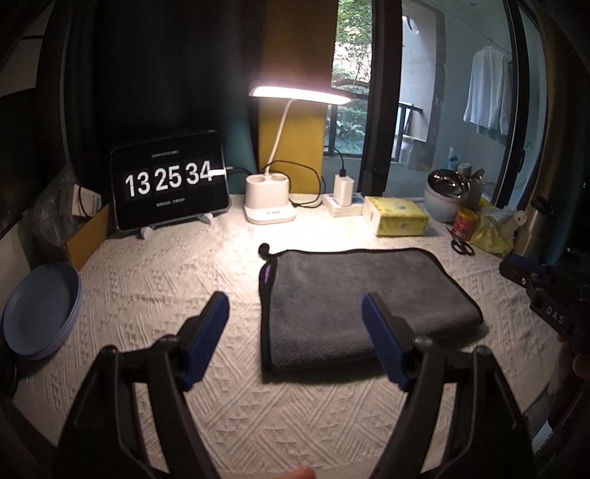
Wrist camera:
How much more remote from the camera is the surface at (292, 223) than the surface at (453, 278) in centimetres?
13.6 cm.
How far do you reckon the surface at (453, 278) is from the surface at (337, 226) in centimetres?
25.6 cm.
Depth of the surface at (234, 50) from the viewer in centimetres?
31.1 cm.
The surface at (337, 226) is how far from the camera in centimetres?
46.1 cm.
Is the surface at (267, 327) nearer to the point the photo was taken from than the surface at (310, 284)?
Yes.
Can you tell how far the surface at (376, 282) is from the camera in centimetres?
30.9 cm.
